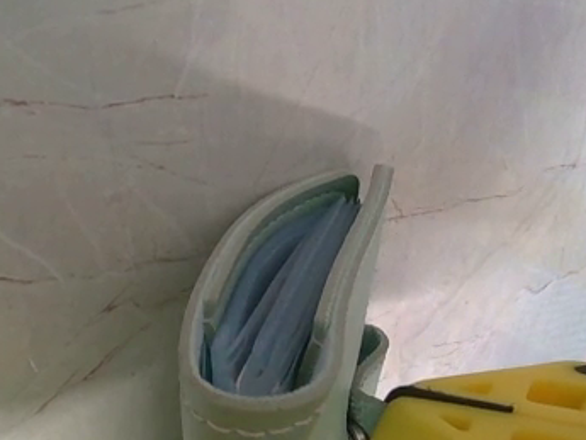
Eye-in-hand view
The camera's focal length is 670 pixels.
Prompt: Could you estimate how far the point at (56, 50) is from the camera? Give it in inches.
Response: That's 3.0 inches.

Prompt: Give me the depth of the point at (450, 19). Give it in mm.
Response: Maybe 135 millimetres.

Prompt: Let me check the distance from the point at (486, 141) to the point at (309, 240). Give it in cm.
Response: Close to 7.4 centimetres.

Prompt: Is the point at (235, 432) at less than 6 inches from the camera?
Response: yes

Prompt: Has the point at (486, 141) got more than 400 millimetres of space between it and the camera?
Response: no

